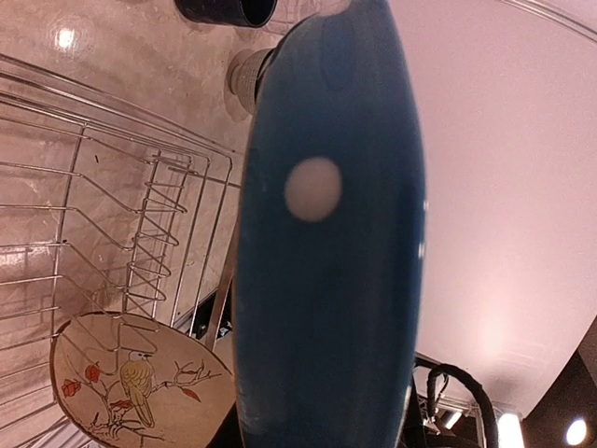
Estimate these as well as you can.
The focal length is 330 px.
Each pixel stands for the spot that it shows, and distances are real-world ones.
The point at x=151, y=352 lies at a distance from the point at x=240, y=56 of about 0.416m.
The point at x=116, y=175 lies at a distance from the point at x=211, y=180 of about 0.202m.
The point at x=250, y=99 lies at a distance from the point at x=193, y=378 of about 0.352m.
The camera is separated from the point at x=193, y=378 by 0.312m.
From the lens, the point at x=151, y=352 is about 0.314m away.
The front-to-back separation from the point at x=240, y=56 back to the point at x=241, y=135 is 0.094m.
